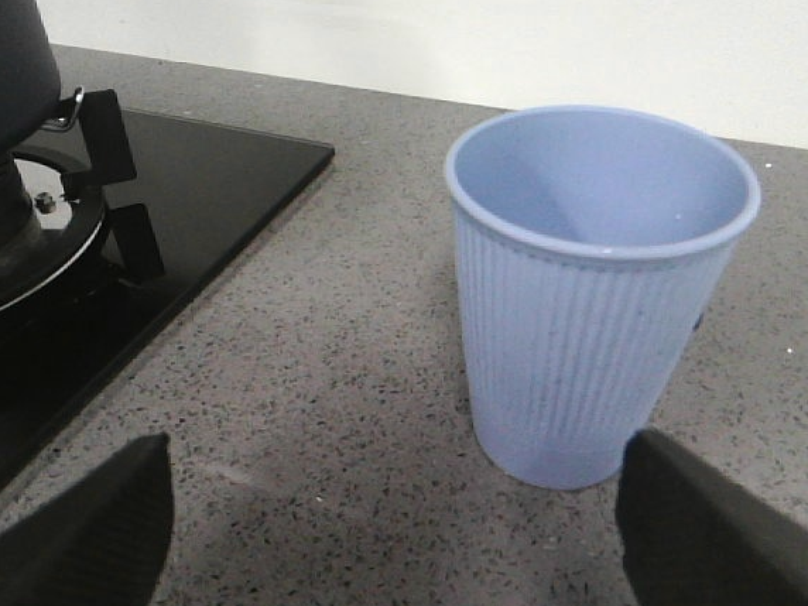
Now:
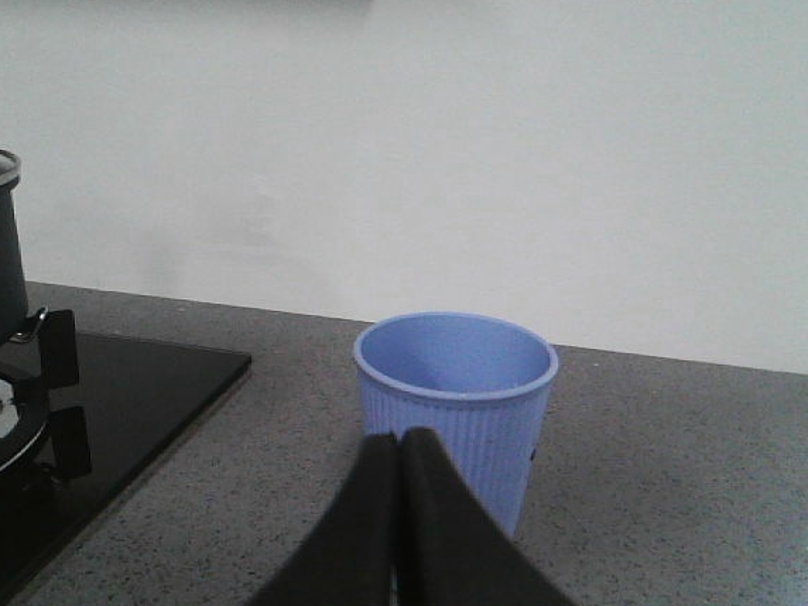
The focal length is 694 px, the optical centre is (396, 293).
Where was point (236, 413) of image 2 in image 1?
[314, 218]
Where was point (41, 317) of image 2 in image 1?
[78, 99]
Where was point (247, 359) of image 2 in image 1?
[330, 151]
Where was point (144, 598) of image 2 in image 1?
[199, 445]
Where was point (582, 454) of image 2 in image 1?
[743, 289]
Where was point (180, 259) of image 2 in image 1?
[253, 22]
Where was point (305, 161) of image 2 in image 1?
out of view
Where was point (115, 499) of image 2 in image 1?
[174, 320]
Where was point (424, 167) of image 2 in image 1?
out of view
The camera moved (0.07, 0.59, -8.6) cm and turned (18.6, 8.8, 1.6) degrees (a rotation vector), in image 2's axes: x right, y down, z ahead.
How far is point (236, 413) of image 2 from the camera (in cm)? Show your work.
Same point in image 1: (314, 218)
Lens distortion: small
Without the rotation = (314, 218) rotated by (-18.6, -8.8, -1.6) degrees = (201, 452)
Disparity in y = 452 − 413 = 39 px
Pixels from centre = 452 − 293 = 159 px
Depth = (focal length × move down − pixels from centre × move ahead) ÷ disparity = (694 × 0.59 − 159 × (-8.6)) ÷ 39 = (409.46 − (-1367.4)) ÷ 39 = 1776.86 ÷ 39 = 45.6 cm
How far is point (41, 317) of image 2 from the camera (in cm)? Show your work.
Same point in image 1: (78, 99)
Lens distortion: small
Without the rotation = (78, 99) rotated by (-18.6, -8.8, -1.6) degrees = (-50, 334)
Disparity in x = -50 − 41 = -91 px
Pixels from centre = -50 − 396 = -446 px
Depth = (focal length × move right − pixels from centre × move ahead) ÷ disparity = (694 × 0.07 − (-446) × (-8.6)) ÷ (-91) = (48.58 − 3835.6) ÷ (-91) = -3787.02 ÷ (-91) = 41.6 cm
